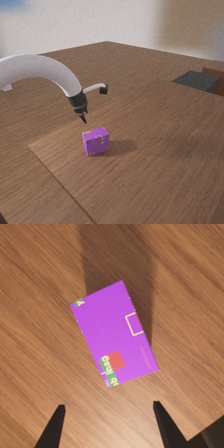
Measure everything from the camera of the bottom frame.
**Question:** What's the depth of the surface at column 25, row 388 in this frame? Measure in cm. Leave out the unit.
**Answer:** 33

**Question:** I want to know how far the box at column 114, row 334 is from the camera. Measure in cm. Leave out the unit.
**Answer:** 21

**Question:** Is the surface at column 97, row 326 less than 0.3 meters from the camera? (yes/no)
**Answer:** yes

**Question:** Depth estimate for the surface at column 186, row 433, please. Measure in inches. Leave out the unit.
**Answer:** 12

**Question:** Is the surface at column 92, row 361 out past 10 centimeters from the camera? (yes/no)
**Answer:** yes

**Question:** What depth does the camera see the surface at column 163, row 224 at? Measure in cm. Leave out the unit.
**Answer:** 26

